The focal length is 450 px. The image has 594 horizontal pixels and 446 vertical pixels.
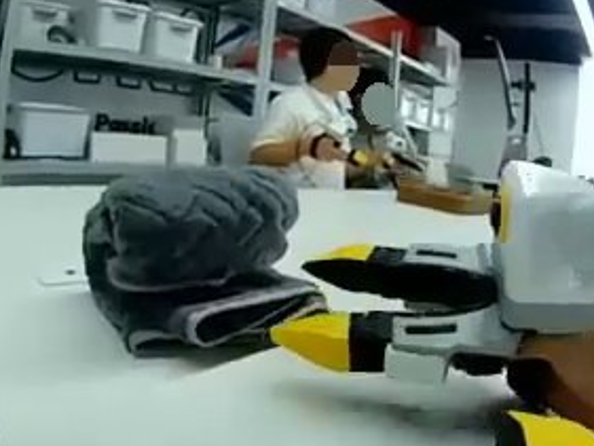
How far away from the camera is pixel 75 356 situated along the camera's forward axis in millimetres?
230

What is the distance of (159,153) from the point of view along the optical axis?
2.494m

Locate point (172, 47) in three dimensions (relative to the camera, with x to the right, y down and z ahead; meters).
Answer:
(-0.623, -0.910, 2.123)

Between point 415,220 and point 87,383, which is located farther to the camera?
point 415,220

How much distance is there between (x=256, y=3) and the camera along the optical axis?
2673mm

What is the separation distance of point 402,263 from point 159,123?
282.5 cm

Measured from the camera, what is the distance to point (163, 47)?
2091mm

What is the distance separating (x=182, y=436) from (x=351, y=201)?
1.072 m

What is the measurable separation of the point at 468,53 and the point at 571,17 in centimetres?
178.3

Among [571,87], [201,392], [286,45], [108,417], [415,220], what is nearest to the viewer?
[108,417]

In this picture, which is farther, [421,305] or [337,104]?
[337,104]

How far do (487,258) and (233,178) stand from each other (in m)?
0.164

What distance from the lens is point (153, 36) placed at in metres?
2.042

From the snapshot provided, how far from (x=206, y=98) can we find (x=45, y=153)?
1344mm

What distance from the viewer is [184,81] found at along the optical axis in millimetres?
2876

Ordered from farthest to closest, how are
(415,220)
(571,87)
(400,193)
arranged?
1. (571,87)
2. (400,193)
3. (415,220)

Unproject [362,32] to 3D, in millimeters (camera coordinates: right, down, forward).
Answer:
(732, -1992, 4408)

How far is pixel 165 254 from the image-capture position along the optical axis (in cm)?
24.5

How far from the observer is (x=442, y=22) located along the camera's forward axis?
5.034 meters

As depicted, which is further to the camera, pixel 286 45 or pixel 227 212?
pixel 286 45

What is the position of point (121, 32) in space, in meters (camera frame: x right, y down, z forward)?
(-0.810, -0.912, 1.875)

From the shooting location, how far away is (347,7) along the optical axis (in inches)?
164.36

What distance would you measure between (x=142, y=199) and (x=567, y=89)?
6376 millimetres
